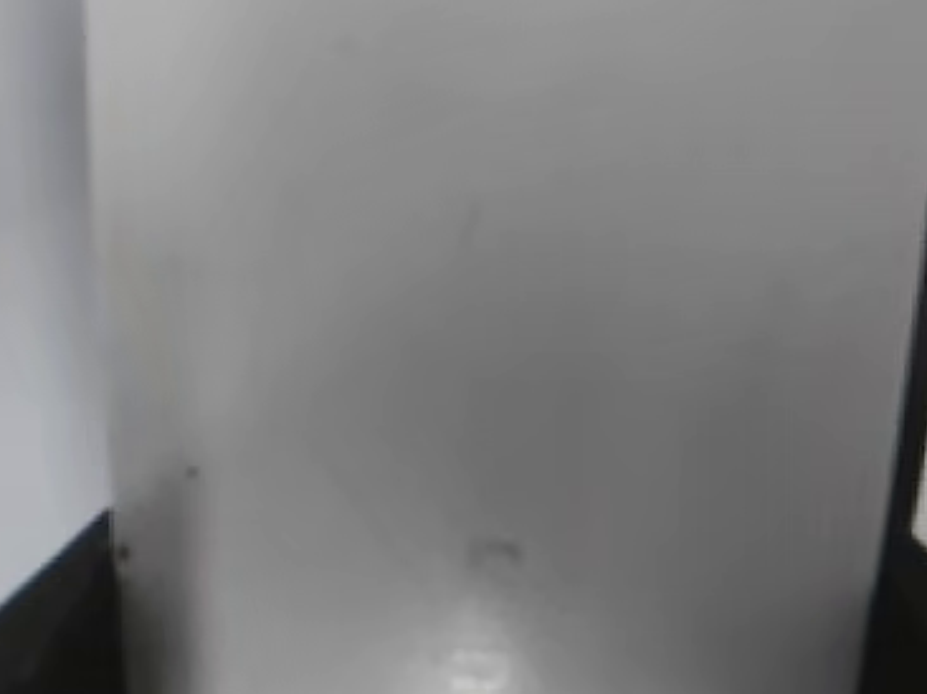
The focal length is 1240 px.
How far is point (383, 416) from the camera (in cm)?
9.3
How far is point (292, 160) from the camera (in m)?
0.088
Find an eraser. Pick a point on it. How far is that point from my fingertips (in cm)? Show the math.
Where the fingertips would meet: at (479, 579), depth ≈ 12.1 cm
Eraser: at (512, 264), depth ≈ 8.9 cm
Ahead = object depth − fingertip depth = 8.9 − 12.1 = -3.2 cm
Right of the fingertips ≈ 0.3 cm
Down from the fingertips ≈ -2.9 cm
Total distance = √(ahead² + right² + down²) = √((-3.2)² + 0.3² + (-2.9)²) = 4.3 cm
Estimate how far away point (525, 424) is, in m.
0.093
